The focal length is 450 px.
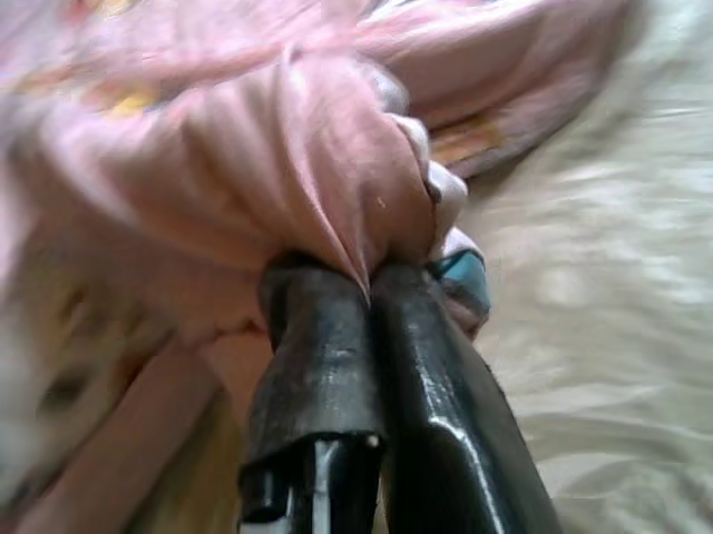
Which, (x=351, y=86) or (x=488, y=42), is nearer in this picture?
(x=351, y=86)

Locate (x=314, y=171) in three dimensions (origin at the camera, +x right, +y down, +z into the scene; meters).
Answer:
(-0.007, -0.017, 0.085)

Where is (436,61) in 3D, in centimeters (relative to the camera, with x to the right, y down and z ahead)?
(6.6, -15.7, 34.9)

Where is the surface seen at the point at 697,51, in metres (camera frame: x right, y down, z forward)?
(0.331, -0.200, 0.421)

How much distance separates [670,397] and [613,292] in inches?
2.99

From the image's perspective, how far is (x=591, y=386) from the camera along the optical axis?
0.281 metres

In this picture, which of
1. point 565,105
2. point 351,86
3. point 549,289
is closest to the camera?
point 351,86

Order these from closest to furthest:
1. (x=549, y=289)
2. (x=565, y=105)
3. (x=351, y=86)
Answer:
(x=351, y=86) → (x=549, y=289) → (x=565, y=105)

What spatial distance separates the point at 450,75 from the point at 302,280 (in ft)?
1.081

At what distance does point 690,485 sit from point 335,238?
0.288m

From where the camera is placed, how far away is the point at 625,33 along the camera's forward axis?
0.443m

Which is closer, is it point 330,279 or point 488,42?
point 330,279

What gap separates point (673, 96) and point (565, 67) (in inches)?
4.38

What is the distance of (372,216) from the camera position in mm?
84

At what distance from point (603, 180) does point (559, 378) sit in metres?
0.181

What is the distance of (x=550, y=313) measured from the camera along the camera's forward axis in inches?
12.24

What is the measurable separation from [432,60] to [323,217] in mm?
314

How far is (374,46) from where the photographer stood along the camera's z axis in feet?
1.145

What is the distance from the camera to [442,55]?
1.145 ft

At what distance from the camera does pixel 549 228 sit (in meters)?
0.348

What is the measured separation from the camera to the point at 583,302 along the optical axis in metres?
0.312

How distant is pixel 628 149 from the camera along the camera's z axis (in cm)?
38.1

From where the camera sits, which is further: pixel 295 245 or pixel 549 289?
pixel 549 289
